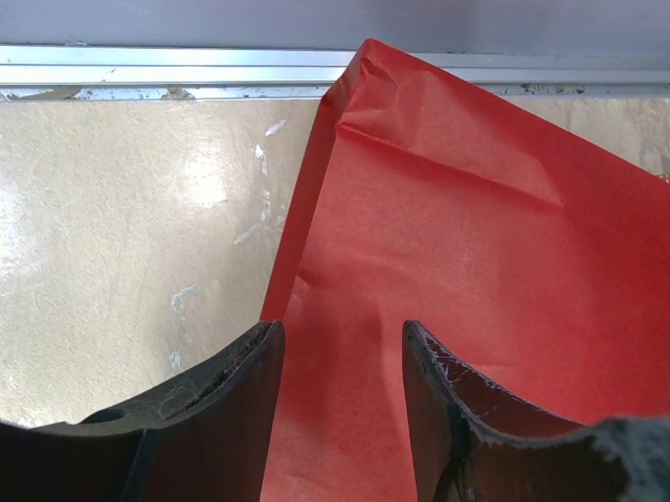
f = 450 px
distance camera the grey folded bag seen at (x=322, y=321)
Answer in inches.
This image doesn't seem to have a grey folded bag in it.
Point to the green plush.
I'd need a view that shows the green plush, and this one doesn't.
